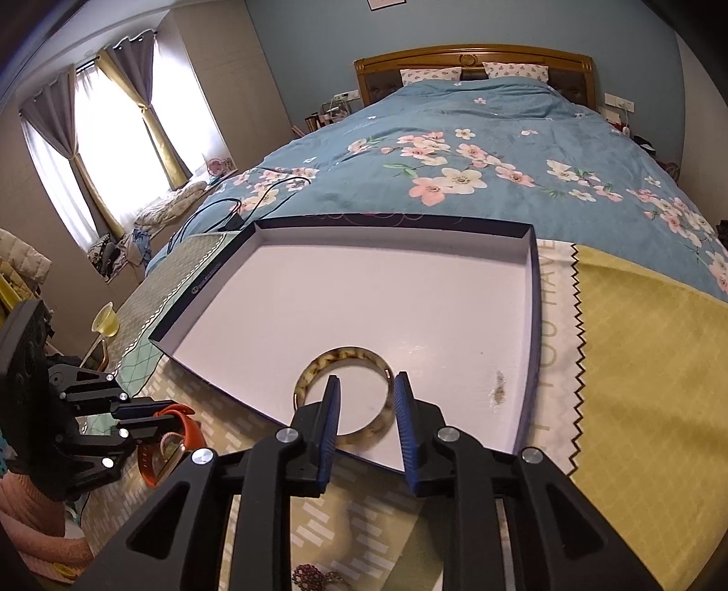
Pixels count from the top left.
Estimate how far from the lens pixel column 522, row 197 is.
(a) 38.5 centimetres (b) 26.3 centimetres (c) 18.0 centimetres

(a)

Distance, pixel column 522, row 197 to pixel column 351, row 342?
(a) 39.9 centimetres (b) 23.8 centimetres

(a)

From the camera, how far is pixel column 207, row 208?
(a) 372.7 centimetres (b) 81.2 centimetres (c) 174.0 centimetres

(b)

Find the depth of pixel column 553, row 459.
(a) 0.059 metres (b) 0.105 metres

(b)

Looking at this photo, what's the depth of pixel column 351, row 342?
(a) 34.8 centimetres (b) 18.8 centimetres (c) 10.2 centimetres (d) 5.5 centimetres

(b)

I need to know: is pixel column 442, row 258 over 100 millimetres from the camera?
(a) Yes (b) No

(a)

